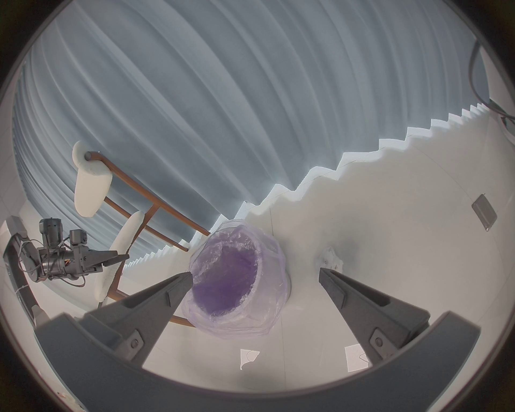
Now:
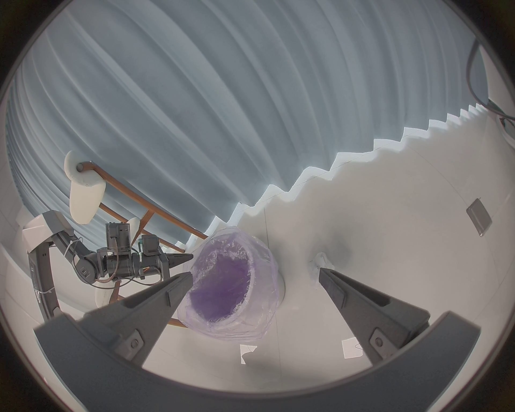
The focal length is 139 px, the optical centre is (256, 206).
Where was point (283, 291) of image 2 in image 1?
[288, 289]
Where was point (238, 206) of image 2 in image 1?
[243, 205]
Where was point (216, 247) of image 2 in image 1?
[221, 239]
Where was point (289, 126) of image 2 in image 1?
[296, 125]
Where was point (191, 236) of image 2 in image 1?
[196, 234]
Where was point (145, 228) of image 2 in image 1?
[148, 224]
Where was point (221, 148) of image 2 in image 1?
[229, 144]
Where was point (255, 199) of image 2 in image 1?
[261, 198]
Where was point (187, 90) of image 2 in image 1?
[198, 87]
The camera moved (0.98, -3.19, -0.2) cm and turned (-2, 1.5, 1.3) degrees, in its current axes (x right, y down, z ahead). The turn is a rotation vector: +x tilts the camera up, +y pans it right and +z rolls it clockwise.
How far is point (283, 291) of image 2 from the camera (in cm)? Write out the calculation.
Same point in image 1: (288, 289)
Lens distortion: too large to triangulate
Depth by eye ≈ 41.4 cm
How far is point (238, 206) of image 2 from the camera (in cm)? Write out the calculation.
Same point in image 1: (243, 205)
Lens distortion: small
With the camera's turn undone = (243, 205) rotated by (2, -1.5, -1.3) degrees = (239, 200)
Parallax in y = 200 - 206 = -6 px, too small to triangulate
Depth by eye ≈ 83.9 cm
